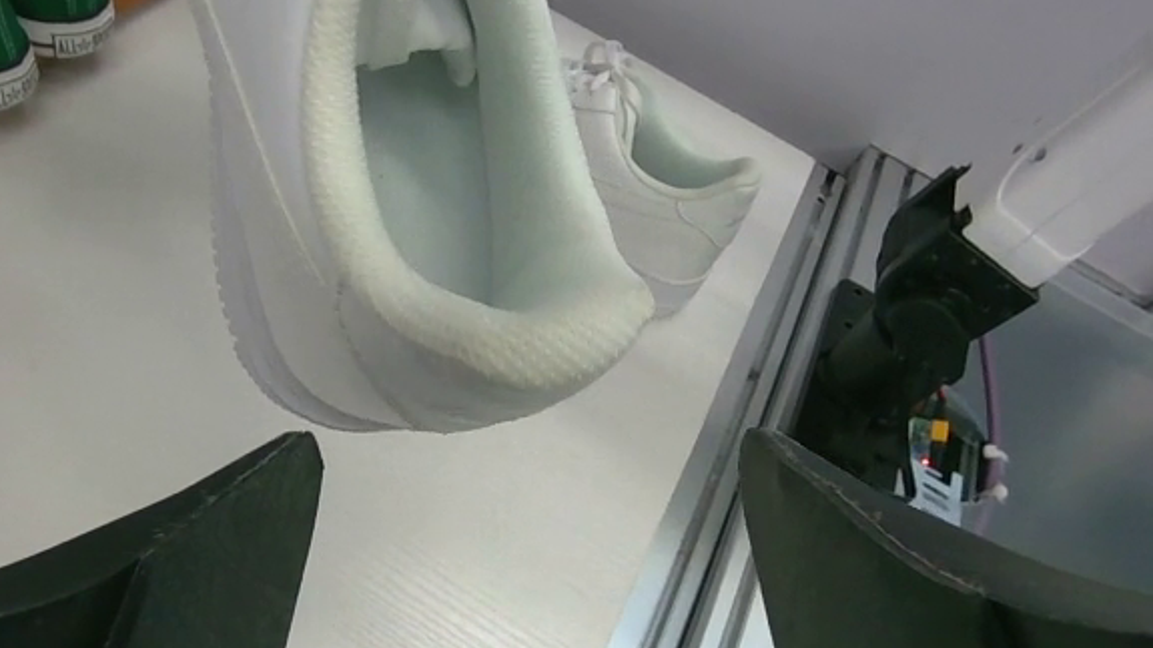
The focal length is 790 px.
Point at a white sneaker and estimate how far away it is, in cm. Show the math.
Position in the image: (496, 267)
Edge pixels: (217, 166), (567, 97)
Apparent size = sqrt((567 - 217)^2 + (166 - 97)^2) = 357 px
Real size ≈ 7.2 cm
Depth = focal length * real size / apparent size = 790 * 7.2 / 357 = 15.9 cm
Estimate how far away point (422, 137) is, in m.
0.170
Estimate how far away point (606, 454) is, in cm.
43.7
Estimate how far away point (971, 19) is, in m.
0.617
